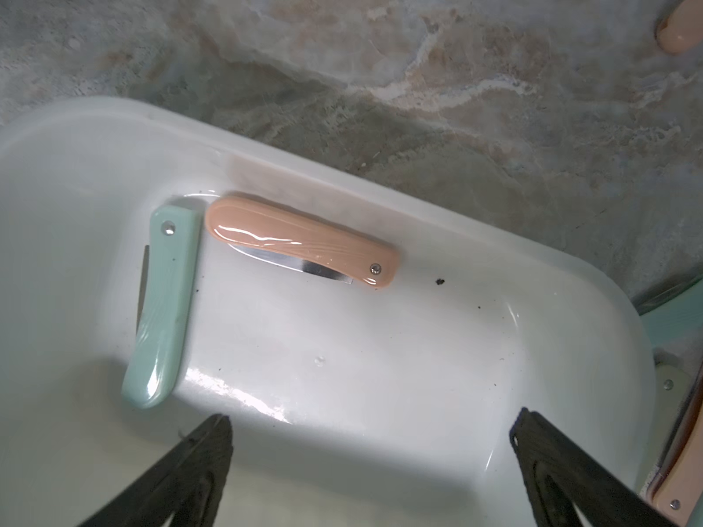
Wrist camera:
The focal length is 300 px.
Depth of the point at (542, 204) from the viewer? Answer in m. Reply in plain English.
It's roughly 0.167m from the lens.
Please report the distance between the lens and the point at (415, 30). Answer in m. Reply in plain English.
Its depth is about 0.156m.
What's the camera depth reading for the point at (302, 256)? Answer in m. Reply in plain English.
Looks like 0.149m.
